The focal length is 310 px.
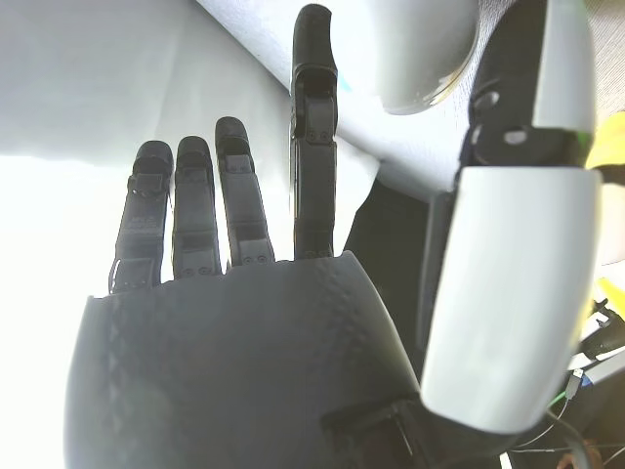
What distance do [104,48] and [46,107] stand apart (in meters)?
0.049

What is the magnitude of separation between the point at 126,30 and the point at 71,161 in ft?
0.298

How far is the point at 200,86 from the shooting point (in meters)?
0.227

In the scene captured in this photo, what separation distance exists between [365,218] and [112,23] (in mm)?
633

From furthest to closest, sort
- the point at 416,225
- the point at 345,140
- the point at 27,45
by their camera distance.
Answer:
1. the point at 416,225
2. the point at 345,140
3. the point at 27,45

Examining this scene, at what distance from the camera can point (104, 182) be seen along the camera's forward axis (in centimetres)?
22.5

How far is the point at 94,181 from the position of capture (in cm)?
21.9

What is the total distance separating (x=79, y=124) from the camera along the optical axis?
0.625ft

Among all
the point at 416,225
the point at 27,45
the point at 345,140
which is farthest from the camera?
the point at 416,225

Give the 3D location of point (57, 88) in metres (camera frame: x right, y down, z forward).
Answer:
(-0.151, -0.096, 0.172)

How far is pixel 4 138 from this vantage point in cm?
16.8

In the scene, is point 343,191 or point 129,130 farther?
point 343,191

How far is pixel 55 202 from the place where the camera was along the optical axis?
209mm

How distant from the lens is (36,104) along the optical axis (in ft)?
0.555

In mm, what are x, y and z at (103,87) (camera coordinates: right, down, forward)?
(-133, -103, 187)

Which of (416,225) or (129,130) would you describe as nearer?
(129,130)

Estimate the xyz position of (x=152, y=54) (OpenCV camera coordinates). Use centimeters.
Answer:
(-10.4, -12.8, 19.4)

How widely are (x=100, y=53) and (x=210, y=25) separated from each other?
2.87 inches

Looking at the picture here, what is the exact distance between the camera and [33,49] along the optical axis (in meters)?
0.156

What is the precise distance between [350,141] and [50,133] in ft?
0.985

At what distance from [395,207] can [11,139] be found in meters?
0.687

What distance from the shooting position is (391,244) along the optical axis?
762 millimetres
